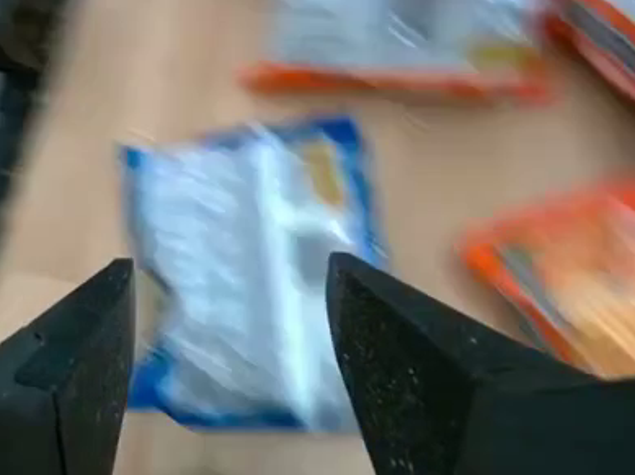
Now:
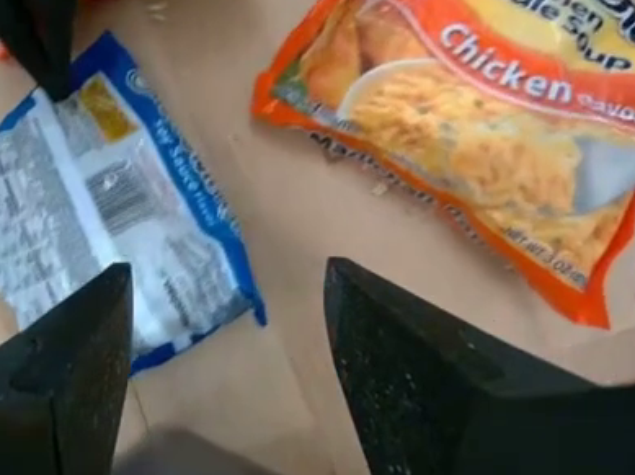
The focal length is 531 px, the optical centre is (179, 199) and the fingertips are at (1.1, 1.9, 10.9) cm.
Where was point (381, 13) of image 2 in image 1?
[633, 234]
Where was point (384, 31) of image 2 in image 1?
[629, 250]
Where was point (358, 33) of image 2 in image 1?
[603, 241]
